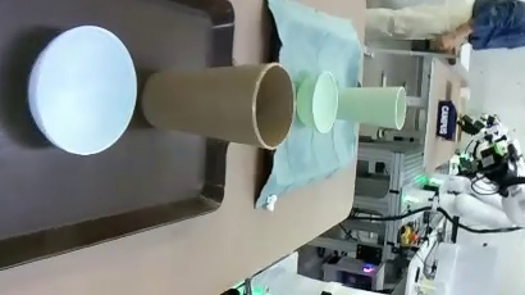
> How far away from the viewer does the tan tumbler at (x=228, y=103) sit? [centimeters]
Maybe 43.8 centimeters.
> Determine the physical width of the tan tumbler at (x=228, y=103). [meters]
Looks like 0.072 meters.
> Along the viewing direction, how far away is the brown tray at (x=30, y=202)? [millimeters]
Close to 379 millimeters.
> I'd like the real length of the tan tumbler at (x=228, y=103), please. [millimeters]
171 millimeters, roughly.
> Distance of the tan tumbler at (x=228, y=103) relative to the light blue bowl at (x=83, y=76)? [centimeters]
It's about 14.3 centimeters.
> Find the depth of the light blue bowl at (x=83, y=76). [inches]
I'd say 15.4 inches.
